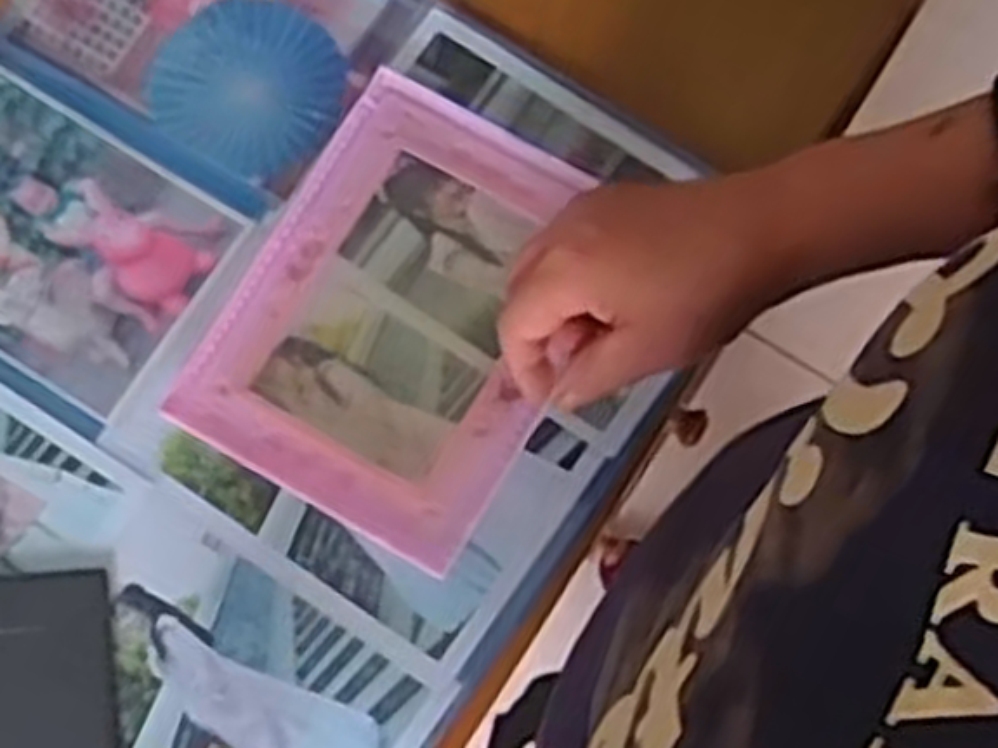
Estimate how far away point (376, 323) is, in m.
0.654
